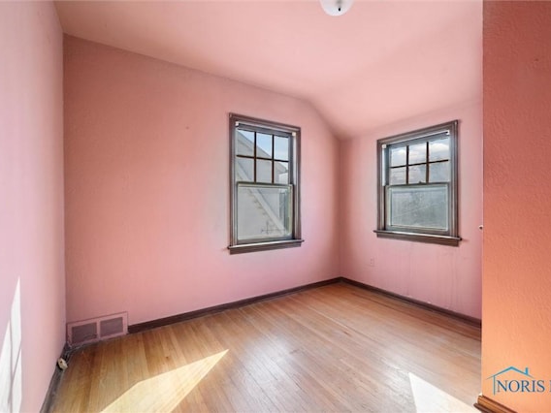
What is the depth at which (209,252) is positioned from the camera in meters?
2.85

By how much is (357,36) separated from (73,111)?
7.90 ft

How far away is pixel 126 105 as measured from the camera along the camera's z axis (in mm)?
2429

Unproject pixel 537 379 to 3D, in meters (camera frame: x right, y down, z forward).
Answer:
(1.27, 0.84, 1.24)

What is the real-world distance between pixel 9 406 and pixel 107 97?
2.20 meters

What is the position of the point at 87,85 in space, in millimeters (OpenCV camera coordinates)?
(-1569, -1013, 2282)

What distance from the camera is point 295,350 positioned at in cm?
213

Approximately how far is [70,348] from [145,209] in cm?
123

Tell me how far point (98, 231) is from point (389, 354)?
2597 mm

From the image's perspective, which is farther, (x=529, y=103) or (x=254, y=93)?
(x=254, y=93)

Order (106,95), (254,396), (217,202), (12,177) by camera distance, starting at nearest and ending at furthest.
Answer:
(12,177) < (254,396) < (106,95) < (217,202)

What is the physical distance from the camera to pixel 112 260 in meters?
2.38

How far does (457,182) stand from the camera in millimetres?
2639

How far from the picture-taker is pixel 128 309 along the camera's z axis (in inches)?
96.4

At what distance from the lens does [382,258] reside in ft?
11.1

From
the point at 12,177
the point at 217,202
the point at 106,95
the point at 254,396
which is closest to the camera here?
the point at 12,177

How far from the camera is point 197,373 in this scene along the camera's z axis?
6.13ft

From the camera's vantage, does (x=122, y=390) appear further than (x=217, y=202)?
No

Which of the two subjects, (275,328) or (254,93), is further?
(254,93)

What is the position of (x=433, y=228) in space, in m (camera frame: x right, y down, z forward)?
(1.78, 0.25, 2.93)

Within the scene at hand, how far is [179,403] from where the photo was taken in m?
1.60

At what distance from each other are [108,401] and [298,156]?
2.92m

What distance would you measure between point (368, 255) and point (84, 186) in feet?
10.6
